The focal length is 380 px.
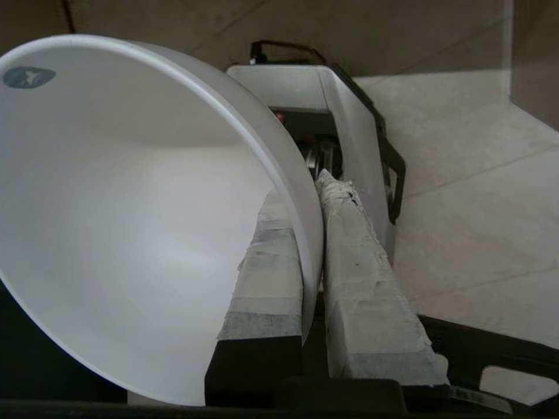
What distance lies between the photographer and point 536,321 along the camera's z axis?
114.5cm

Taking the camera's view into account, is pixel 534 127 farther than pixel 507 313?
No

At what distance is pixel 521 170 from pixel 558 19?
0.50m

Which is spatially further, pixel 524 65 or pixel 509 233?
pixel 509 233

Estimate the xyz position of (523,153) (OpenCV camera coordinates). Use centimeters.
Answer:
(62.0, -14.2, 94.5)

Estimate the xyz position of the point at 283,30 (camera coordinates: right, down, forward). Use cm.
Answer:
(1.2, -48.9, 102.0)

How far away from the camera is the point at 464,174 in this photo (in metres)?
1.01

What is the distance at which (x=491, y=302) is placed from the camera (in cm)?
116.5

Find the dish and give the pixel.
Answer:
(108, 221)

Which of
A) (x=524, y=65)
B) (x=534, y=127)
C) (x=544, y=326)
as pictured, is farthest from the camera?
(x=544, y=326)

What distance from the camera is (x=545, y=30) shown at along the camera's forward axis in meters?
0.61

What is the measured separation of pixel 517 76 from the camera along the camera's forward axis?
0.81 meters

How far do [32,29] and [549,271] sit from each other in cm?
167.8

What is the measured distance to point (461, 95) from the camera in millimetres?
938

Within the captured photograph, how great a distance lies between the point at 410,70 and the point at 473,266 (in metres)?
0.61

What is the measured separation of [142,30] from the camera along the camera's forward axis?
1.15 meters

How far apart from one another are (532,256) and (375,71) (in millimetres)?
687

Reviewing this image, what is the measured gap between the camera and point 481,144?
965mm
